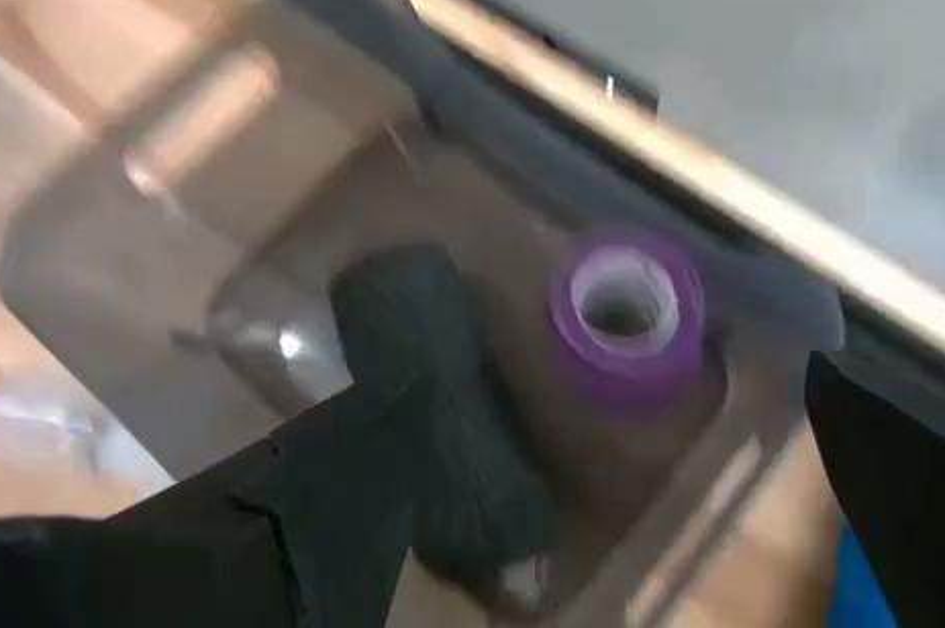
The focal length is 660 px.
Question: Where should a robot be, left or right of the purple roll, to push it away from the side edge of the picture it's nearest?
Answer: right

Question: Looking at this photo's reflection in a mirror, which side of the picture is the purple roll on, right or left?
Answer: left

